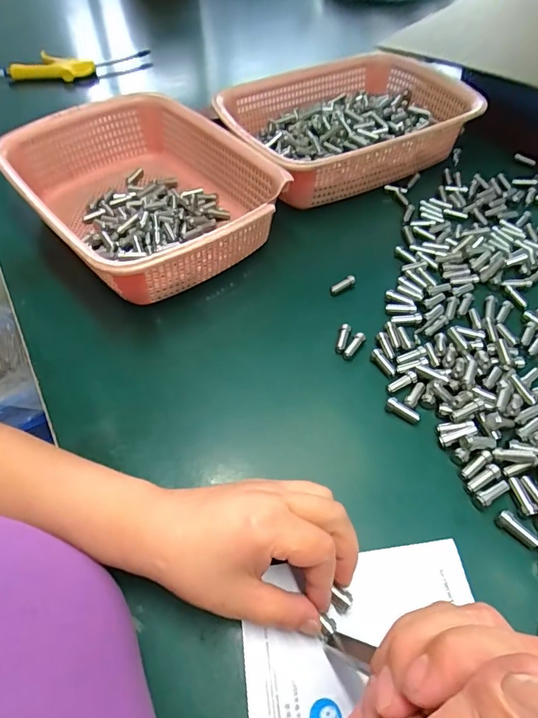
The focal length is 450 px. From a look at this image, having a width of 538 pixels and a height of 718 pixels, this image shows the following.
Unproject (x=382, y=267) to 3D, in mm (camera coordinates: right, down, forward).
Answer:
(114, -92, 447)

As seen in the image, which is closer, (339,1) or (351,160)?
(351,160)

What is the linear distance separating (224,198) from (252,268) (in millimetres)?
114

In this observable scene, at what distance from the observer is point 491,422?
1.068 ft

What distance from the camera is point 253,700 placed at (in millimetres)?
241

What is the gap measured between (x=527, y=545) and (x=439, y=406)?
107mm

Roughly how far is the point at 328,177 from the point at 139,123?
0.835 ft

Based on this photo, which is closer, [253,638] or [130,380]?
[253,638]

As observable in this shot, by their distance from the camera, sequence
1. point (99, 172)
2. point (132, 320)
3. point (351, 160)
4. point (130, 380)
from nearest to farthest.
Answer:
point (130, 380) → point (132, 320) → point (351, 160) → point (99, 172)

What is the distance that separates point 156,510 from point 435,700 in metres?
0.169

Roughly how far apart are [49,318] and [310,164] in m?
0.296

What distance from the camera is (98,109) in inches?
20.96

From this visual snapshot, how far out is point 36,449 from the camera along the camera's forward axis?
11.51 inches

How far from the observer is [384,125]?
53.9cm

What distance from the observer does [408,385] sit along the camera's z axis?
361 millimetres

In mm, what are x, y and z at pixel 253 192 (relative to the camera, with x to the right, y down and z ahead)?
(-17, -184, 495)

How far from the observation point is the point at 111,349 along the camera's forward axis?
1.326 feet

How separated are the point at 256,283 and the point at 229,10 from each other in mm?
798

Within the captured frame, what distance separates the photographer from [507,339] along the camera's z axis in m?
0.385

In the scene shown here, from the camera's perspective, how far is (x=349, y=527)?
262mm

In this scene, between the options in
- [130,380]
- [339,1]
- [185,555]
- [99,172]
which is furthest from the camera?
[339,1]

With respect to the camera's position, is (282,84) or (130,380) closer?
(130,380)

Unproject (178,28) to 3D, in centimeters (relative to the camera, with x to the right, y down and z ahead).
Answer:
(-17.9, -65.6, 88.7)
